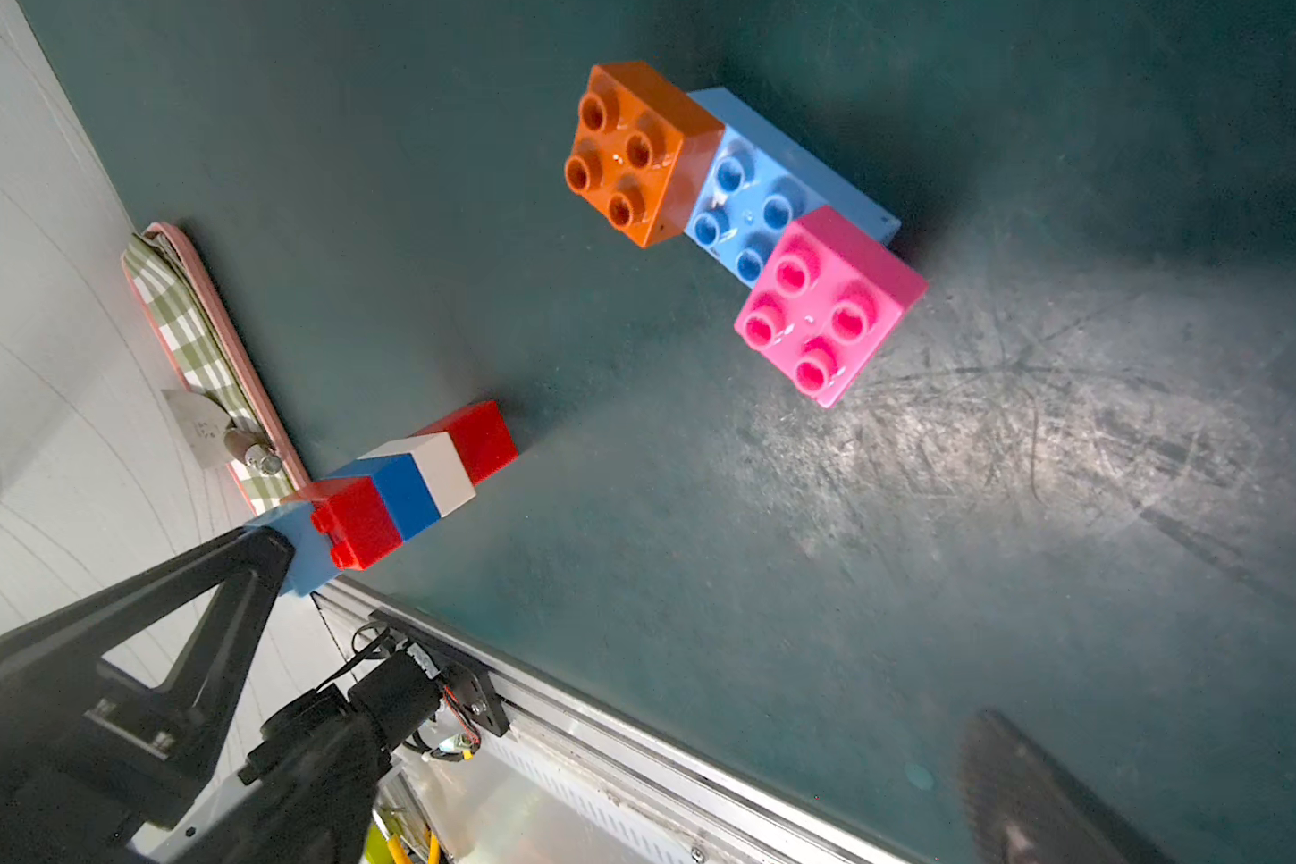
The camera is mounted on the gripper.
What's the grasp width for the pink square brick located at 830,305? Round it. 3 cm
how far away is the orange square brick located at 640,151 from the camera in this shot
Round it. 16 cm
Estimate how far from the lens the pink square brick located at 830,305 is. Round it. 14 cm
